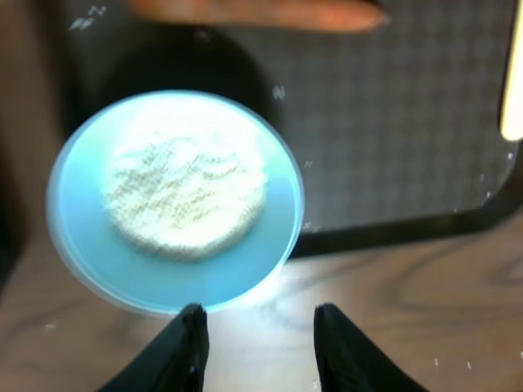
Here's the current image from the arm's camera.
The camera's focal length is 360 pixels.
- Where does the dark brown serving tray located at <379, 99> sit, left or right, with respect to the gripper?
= right
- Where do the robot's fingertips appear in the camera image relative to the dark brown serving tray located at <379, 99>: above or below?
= below
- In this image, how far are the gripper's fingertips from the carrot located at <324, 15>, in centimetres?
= 15.8
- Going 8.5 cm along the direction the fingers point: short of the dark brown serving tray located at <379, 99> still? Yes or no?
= yes
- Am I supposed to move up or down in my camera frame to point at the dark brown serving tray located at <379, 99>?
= up
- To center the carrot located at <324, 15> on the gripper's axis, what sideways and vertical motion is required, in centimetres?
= 3.5 to the right, 7.6 up
